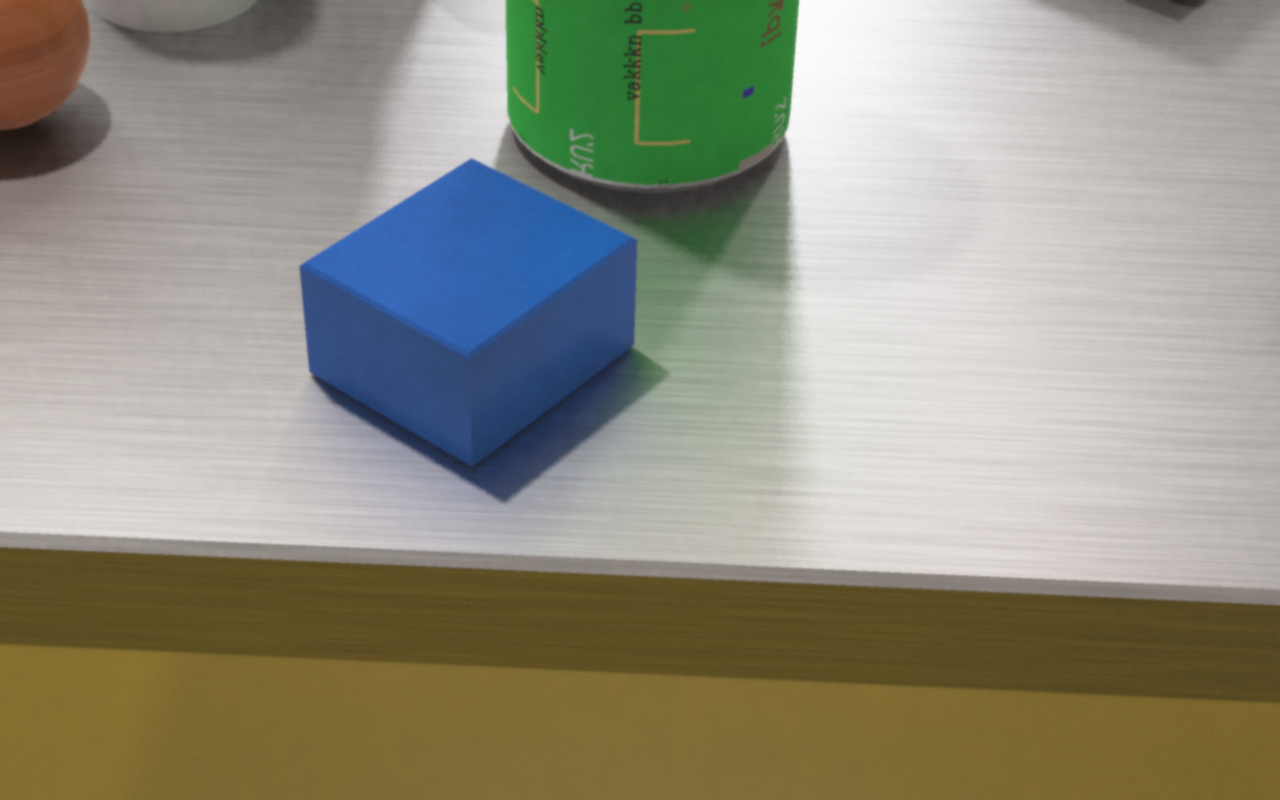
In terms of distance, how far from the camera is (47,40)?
0.482 m

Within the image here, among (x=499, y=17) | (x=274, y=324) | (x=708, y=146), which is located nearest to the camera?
(x=274, y=324)

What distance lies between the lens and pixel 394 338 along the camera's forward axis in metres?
0.414

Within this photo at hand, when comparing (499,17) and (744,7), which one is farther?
(499,17)

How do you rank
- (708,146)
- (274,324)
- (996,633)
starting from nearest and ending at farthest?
(996,633) → (274,324) → (708,146)

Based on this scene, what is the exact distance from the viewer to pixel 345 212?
0.483 meters

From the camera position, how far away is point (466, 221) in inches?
17.06

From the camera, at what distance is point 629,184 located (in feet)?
1.594

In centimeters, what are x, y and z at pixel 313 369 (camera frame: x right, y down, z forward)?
(-6.5, -0.6, 43.8)

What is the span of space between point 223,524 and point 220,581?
0.011m

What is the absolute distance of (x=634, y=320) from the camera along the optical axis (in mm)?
444

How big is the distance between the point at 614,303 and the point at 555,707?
42.32 inches

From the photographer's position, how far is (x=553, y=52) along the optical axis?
47.3 cm

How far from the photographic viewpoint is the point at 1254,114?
1.717 ft

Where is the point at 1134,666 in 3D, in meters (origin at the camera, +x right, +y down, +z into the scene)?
(0.093, 0.050, 0.411)

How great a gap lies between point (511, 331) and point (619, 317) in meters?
0.036

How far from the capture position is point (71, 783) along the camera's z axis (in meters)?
1.423

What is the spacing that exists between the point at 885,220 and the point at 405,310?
12.6cm

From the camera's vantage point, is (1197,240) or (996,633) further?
(1197,240)

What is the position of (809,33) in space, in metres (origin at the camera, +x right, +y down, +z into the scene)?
(0.042, -0.091, 0.547)

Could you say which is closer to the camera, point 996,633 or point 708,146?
point 996,633

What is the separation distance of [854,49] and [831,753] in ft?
3.199
